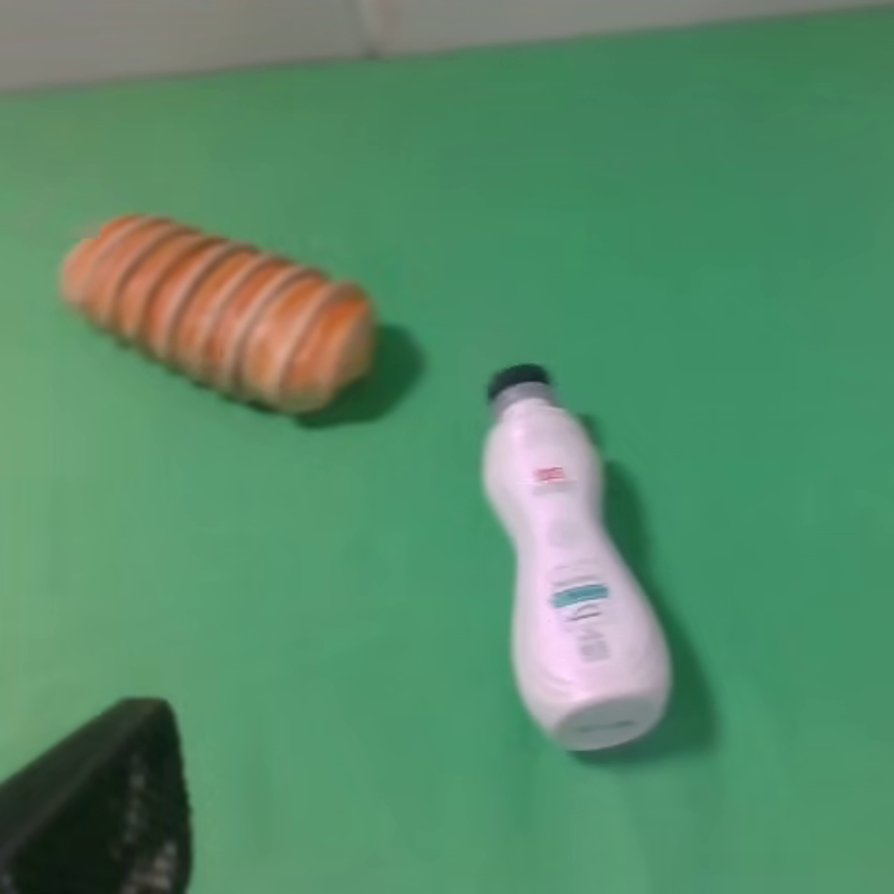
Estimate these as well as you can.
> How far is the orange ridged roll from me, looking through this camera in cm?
44.1
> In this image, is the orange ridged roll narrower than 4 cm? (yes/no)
No.
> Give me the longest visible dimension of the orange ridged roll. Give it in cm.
13.8
